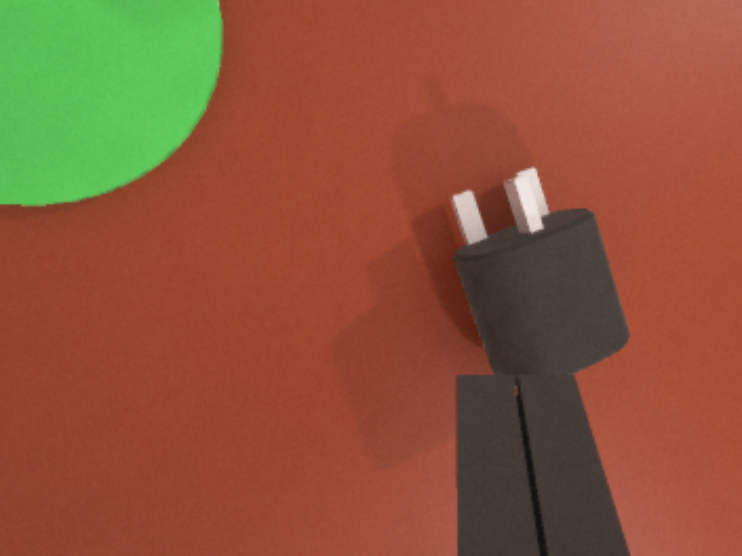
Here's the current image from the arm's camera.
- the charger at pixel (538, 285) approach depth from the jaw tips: 5.5 centimetres
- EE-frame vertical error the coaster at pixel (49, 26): up 5.6 centimetres
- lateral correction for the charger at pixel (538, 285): right 1.2 centimetres
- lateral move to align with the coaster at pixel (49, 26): left 11.1 centimetres
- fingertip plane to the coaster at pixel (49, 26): 7.2 centimetres
